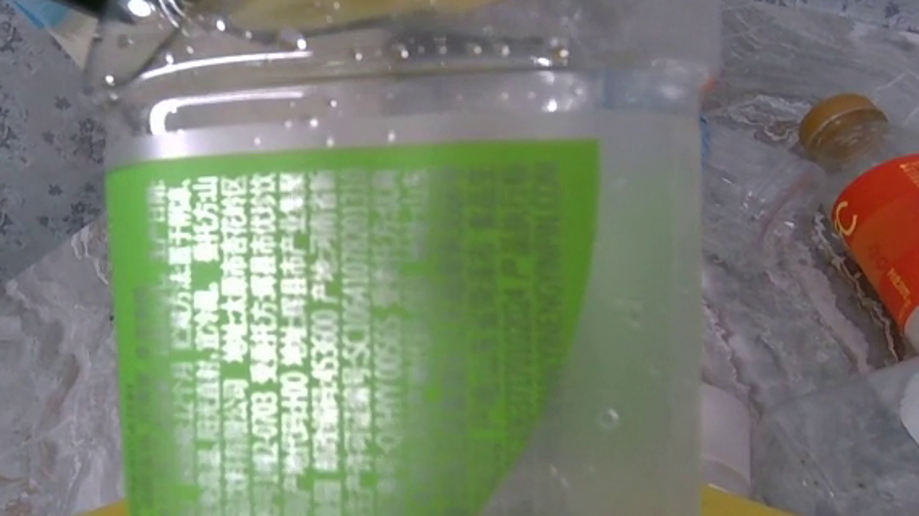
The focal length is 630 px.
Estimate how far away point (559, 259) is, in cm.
5.1
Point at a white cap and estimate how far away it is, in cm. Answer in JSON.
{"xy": [722, 413], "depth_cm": 29.7}
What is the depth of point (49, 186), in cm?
60.8
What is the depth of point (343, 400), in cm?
5.0
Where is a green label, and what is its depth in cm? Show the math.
Position in the image: (348, 321)
Edge pixels: (121, 411), (552, 384)
Apparent size = √((552 - 121)² + (411 - 384)²) = 432 px
Real size ≈ 3.7 cm
Distance from the camera = focal length × real size / apparent size = 630 × 3.7 / 432 = 5.4 cm
